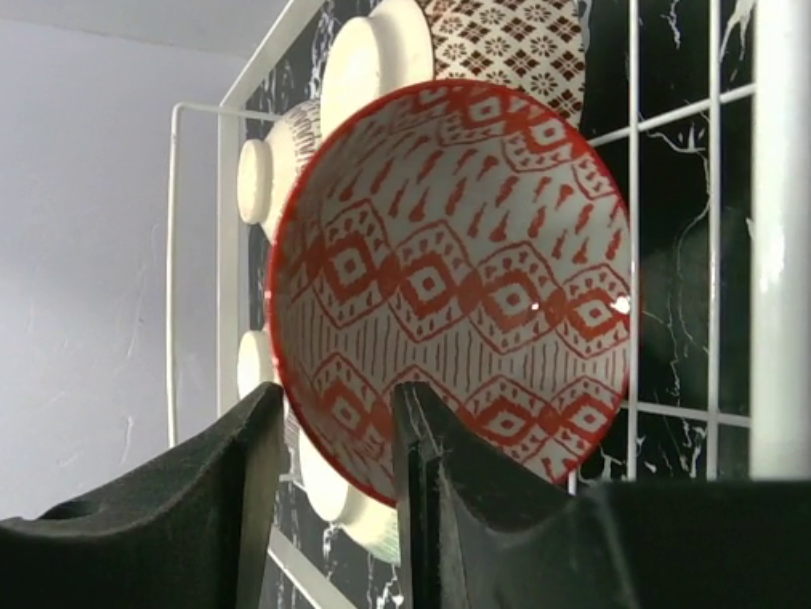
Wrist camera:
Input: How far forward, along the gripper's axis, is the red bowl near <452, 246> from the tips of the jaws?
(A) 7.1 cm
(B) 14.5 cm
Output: (A) 7.1 cm
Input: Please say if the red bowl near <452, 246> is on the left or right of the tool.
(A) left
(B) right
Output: (B) right
